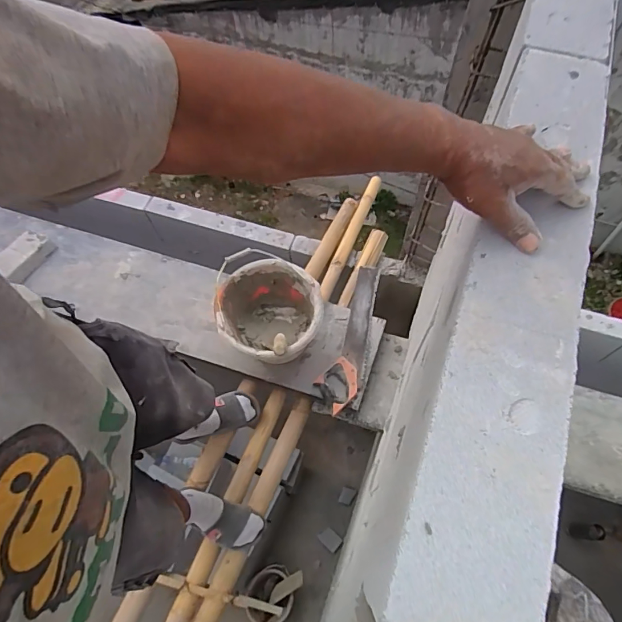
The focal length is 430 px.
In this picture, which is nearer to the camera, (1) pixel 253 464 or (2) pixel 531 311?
(2) pixel 531 311

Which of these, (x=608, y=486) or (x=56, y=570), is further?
(x=608, y=486)

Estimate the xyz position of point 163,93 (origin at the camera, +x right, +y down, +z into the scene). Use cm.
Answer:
(-8.5, -12.6, 26.0)

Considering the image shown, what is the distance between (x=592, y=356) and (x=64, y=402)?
175.5 cm

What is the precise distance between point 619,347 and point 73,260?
1935 millimetres

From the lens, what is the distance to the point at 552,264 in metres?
0.368

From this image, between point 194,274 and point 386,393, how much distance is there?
753 millimetres

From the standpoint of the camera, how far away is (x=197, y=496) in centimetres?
111.6

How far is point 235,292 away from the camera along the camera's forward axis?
4.144ft

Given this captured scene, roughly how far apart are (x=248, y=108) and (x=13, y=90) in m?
0.121

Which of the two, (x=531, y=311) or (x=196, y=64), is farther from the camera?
(x=531, y=311)

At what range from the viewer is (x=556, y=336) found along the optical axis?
336 millimetres

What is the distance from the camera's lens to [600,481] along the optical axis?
116.4cm

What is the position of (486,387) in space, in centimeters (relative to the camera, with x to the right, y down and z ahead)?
(13.5, 5.9, 32.0)

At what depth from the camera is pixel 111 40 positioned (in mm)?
239

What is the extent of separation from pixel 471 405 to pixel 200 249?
1709mm

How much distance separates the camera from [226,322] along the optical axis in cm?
115.4

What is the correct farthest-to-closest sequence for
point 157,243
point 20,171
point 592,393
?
point 157,243
point 592,393
point 20,171

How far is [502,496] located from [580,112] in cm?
40.2

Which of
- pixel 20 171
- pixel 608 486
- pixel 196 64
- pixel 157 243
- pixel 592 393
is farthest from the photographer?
pixel 157 243

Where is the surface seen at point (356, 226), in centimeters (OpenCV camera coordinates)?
(16.9, -31.3, 159.9)

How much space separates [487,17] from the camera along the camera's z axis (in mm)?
821

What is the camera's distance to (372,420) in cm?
125.8
